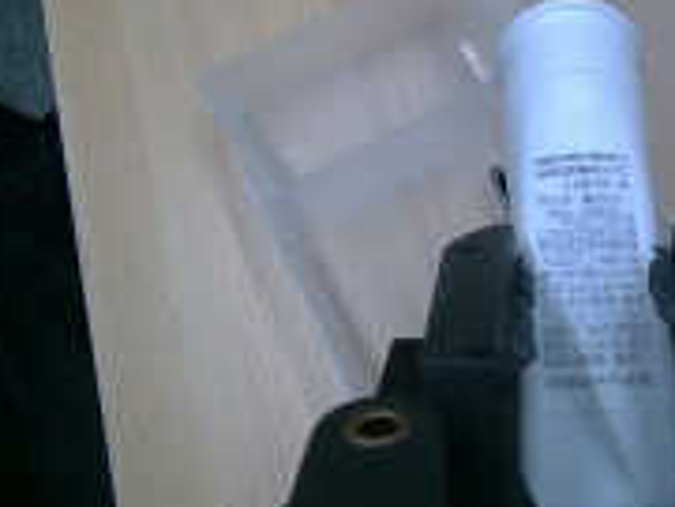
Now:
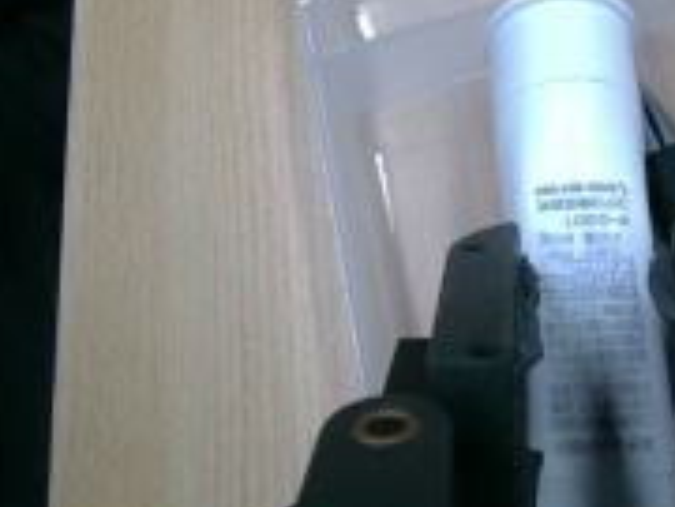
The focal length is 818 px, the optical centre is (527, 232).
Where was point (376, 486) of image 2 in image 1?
on the gripper
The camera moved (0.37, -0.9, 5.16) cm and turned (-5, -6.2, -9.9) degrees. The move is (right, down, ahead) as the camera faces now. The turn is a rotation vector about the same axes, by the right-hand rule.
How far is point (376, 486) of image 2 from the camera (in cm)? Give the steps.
Match in image 1: it moves with the camera, so can't triangulate
Estimated depth ≈ 6.2 cm
